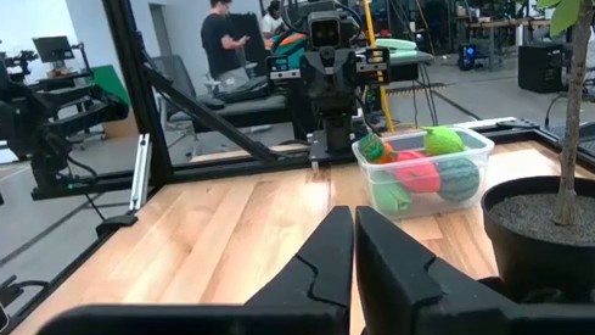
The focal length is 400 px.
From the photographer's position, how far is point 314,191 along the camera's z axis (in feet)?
2.134

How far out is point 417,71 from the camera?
108.4cm

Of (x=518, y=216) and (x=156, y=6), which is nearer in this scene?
(x=518, y=216)

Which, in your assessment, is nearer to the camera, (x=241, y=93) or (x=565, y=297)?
(x=565, y=297)

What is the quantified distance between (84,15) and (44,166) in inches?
165.32

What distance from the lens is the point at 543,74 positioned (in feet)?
12.909

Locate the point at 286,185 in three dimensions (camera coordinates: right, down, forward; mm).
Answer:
(-18, 31, 694)

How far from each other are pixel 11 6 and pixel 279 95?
3955 mm

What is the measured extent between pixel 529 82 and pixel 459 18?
1.217m

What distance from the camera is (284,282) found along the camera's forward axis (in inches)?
2.57

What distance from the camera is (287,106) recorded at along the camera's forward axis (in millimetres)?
1125

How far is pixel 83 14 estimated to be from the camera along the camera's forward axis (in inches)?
167.28

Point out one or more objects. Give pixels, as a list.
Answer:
- person [225,35]

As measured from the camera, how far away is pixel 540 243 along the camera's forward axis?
0.852 feet

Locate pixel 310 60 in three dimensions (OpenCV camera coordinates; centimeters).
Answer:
(2.0, -15.5, 56.6)

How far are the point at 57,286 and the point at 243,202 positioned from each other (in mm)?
271

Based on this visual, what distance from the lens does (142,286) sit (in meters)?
0.469

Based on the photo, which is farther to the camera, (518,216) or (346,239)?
(518,216)
